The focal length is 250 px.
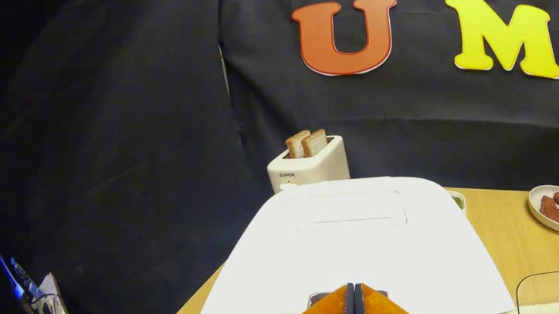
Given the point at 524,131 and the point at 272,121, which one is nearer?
the point at 524,131

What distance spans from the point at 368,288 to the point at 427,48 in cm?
65.7

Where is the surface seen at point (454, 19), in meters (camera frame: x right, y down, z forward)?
(0.405, -0.450, 0.442)

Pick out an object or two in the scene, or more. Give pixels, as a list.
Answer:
- still-closed rice cooker (357, 254)

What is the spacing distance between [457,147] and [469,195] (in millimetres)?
164

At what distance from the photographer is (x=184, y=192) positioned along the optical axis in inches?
29.71

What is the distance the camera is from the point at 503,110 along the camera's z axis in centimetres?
44.4

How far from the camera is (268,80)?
751 mm

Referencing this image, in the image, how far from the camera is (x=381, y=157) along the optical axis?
26.09 inches

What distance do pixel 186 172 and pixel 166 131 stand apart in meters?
0.159

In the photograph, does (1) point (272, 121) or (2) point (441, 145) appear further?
(1) point (272, 121)

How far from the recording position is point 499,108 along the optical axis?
450mm

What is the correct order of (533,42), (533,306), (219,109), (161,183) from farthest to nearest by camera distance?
(219,109), (161,183), (533,42), (533,306)

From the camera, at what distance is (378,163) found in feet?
2.206

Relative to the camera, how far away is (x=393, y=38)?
54.6cm

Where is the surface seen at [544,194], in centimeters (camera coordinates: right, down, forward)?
(60.2, 7.7, 31.6)

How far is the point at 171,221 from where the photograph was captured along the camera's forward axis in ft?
2.401

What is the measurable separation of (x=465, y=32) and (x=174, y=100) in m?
0.843
